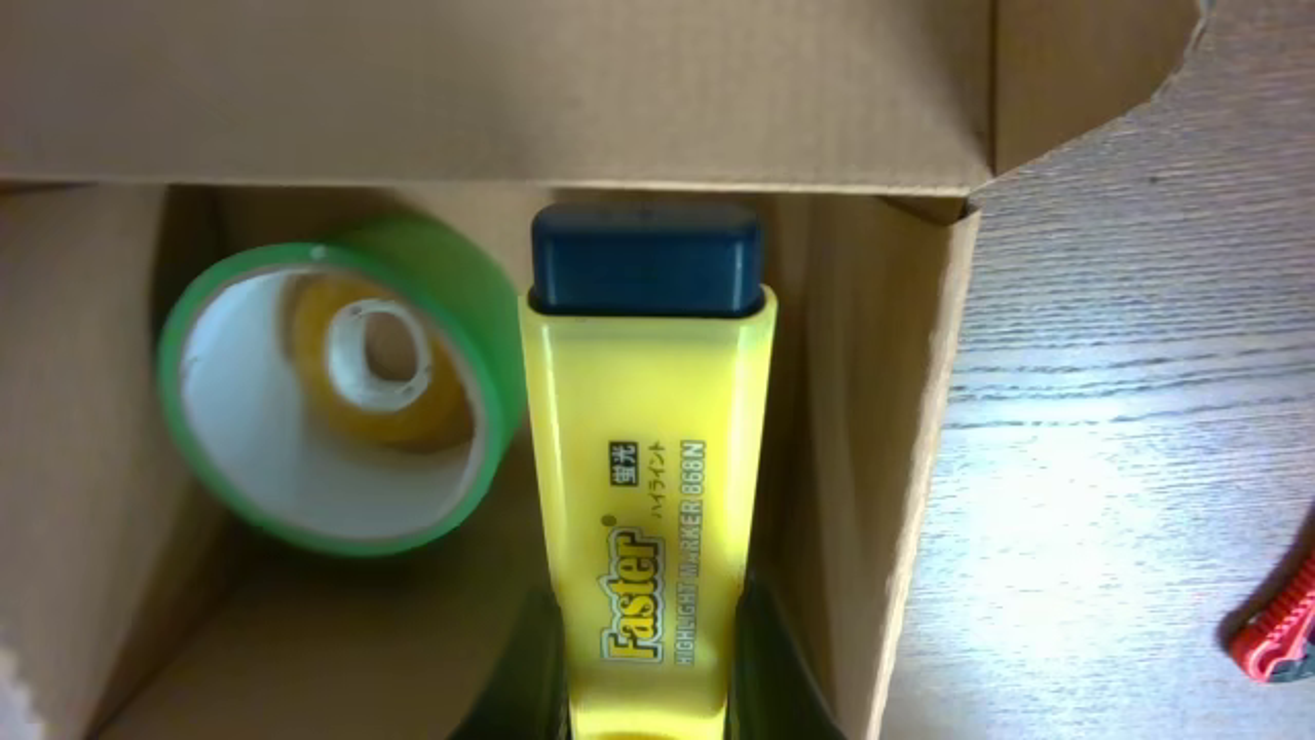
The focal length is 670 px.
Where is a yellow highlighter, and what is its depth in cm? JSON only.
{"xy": [650, 307], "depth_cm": 6.9}
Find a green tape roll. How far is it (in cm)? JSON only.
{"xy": [350, 496], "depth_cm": 20.0}
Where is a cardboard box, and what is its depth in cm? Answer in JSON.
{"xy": [847, 109], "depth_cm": 10.2}
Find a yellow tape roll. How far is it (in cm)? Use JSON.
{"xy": [432, 424], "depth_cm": 21.6}
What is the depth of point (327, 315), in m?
0.20
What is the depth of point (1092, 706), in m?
0.27
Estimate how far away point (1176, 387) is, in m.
0.22
